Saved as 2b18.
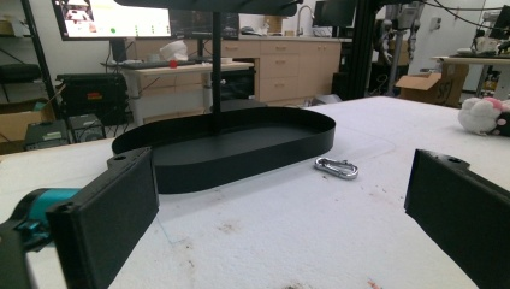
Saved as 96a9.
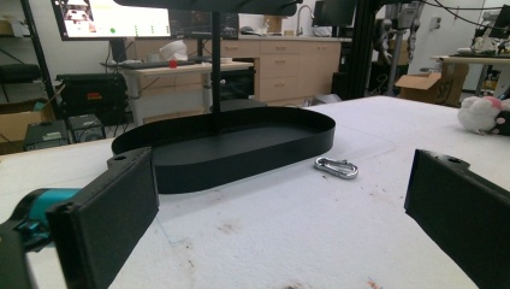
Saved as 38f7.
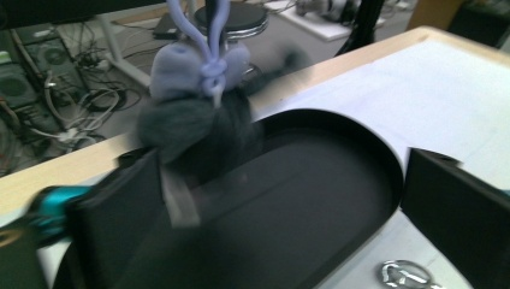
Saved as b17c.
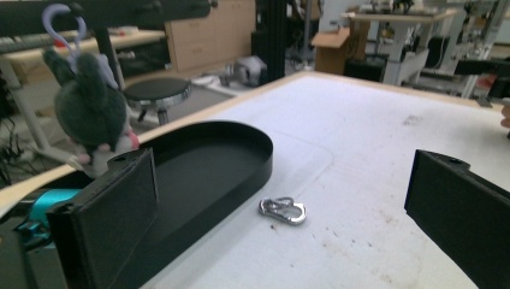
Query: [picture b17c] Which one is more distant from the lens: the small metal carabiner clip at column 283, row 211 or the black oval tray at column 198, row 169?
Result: Of the small metal carabiner clip at column 283, row 211 and the black oval tray at column 198, row 169, the one sitting further away is the black oval tray.
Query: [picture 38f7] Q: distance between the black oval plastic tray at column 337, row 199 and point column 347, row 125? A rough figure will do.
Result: Point column 347, row 125 lies at a distance from the black oval plastic tray at column 337, row 199 of about 90mm.
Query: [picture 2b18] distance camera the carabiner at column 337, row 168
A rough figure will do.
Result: The carabiner at column 337, row 168 has a depth from the camera of 290mm.
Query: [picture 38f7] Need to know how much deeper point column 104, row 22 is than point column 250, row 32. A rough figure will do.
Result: The depth of point column 104, row 22 exceeds that of point column 250, row 32 by 341mm.
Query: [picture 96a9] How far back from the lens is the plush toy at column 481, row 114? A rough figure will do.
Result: From the lens, the plush toy at column 481, row 114 is about 407mm away.
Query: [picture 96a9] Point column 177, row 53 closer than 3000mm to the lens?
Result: Yes
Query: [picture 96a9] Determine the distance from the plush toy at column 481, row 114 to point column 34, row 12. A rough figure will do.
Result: The distance of the plush toy at column 481, row 114 from point column 34, row 12 is about 3082mm.
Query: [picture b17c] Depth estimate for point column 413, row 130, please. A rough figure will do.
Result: Point column 413, row 130 is at a depth of 421mm.
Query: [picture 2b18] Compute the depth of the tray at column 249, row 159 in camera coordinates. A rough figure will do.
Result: The tray at column 249, row 159 sits 270mm from the camera.
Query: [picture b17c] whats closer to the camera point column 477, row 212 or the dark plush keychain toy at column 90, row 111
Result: The nearer to the camera, of point column 477, row 212 and the dark plush keychain toy at column 90, row 111, is point column 477, row 212.
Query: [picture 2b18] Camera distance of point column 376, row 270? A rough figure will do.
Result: Point column 376, row 270 lies at roughly 166mm from the camera.
